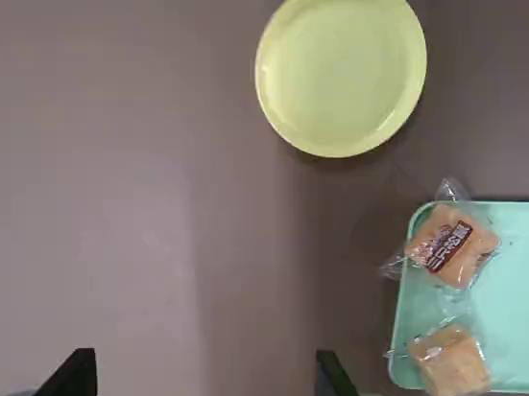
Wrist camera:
Q: To get the tool pointing straight at the yellow plate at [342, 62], which way do I go and by how much? Measure in mm. Leave out the unit. Use signs: + is left and up.
A: (-133, +211)
Q: Compute the distance along the gripper's forward axis from the finger tips to the yellow plate. Measure in mm. Leave out the unit.
A: 293
